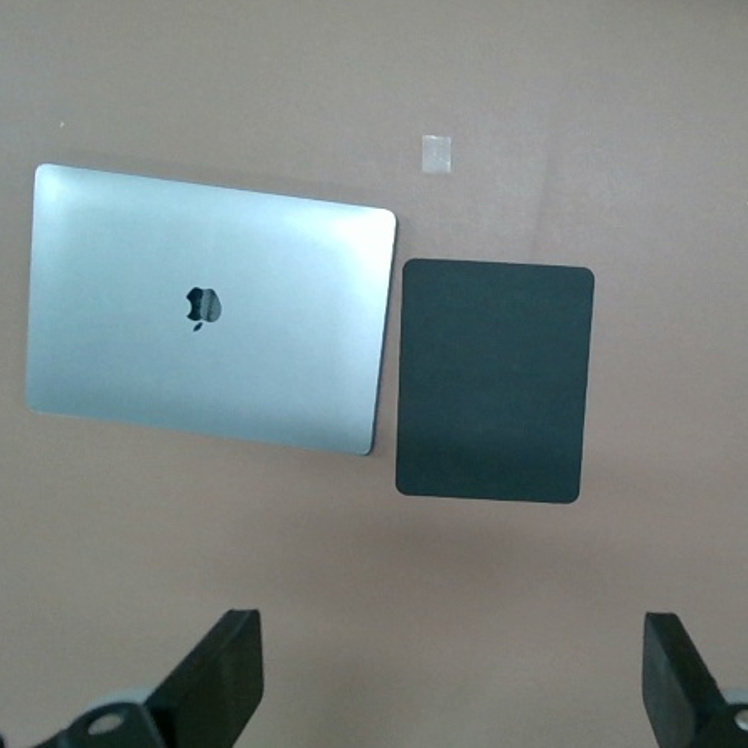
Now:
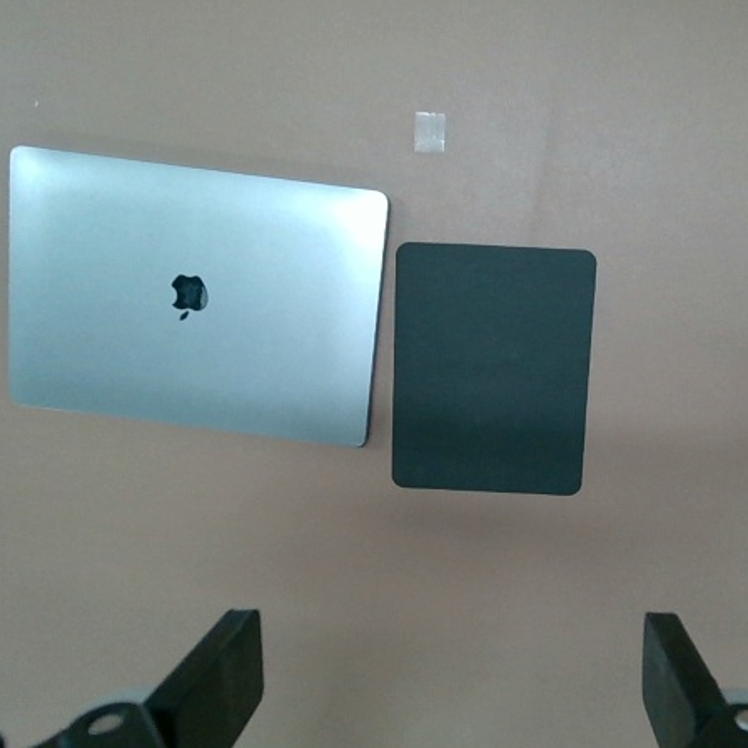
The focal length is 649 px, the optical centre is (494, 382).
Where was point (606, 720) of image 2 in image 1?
[603, 727]
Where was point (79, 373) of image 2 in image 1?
[93, 381]
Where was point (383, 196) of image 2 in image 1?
[391, 214]
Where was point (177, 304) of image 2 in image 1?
[191, 316]
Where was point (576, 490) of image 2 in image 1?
[574, 498]
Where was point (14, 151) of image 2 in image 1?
[39, 168]
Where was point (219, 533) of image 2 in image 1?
[225, 539]
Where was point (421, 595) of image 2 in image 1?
[422, 601]
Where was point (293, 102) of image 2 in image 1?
[306, 125]
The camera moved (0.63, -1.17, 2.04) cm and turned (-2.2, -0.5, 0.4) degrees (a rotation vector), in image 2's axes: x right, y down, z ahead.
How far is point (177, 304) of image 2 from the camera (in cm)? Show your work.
In image 1: (191, 316)
Lens distortion: small
With the camera's turn undone = (191, 316) rotated by (2.2, 0.5, -0.4) degrees = (196, 293)
Shift in x = 196 - 177 = 19 px
Pixels from centre = 196 - 494 = -298 px
Depth = (focal length × move right - pixels from centre × move ahead) / shift = (649 × 0.63 - (-298) × 2.04) / 19 = (408.87 - (-607.92)) / 19 = 1016.79 / 19 = 53.5 cm
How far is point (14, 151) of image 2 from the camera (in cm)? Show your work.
In image 1: (39, 168)
Lens distortion: small
With the camera's turn undone = (39, 168) rotated by (2.2, 0.5, -0.4) degrees = (40, 145)
Shift in x = 40 - 14 = 26 px
Pixels from centre = 40 - 494 = -454 px
Depth = (focal length × move right - pixels from centre × move ahead) / shift = (649 × 0.63 - (-454) × 2.04) / 26 = (408.87 - (-926.16)) / 26 = 1335.03 / 26 = 51.3 cm
